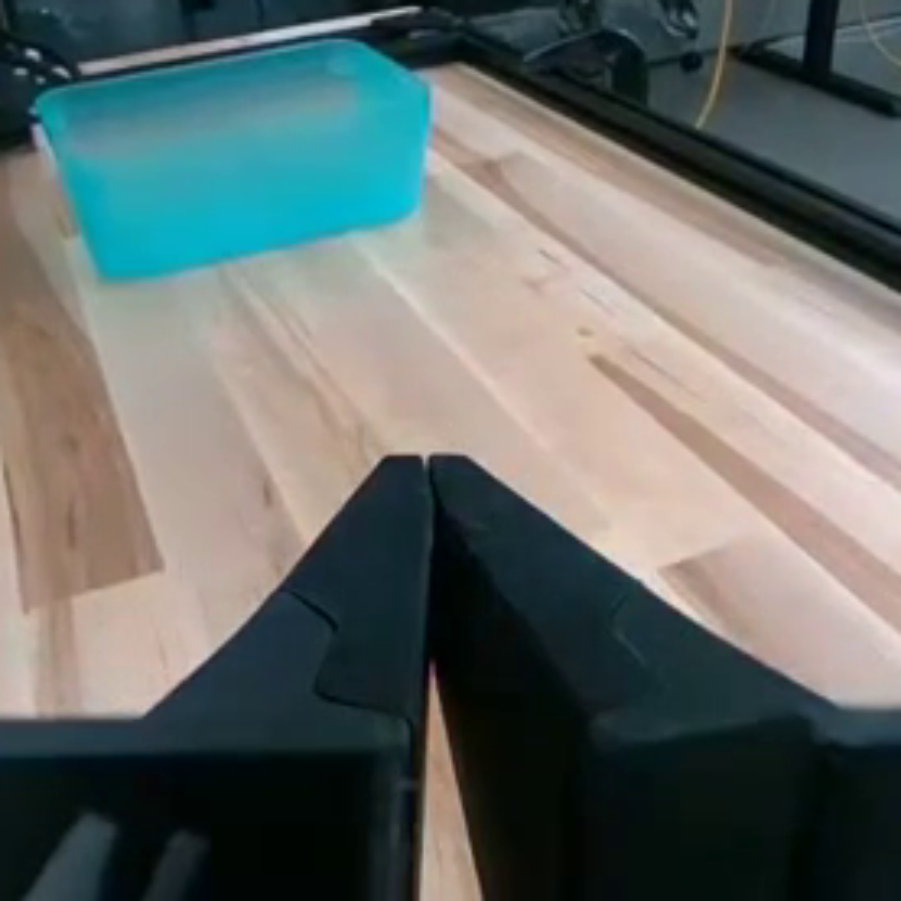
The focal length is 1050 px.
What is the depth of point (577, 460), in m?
0.349
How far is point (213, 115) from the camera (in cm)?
57.2
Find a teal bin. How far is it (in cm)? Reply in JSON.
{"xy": [245, 154], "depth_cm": 48.6}
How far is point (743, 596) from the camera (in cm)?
29.0
